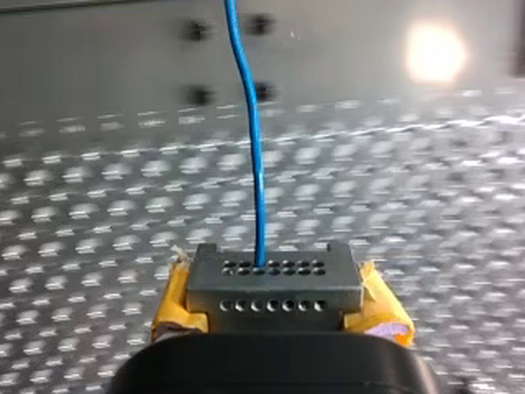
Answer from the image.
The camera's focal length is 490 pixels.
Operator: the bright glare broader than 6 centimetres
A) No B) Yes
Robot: A
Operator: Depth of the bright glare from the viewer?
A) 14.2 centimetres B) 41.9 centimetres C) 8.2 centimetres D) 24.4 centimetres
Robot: D
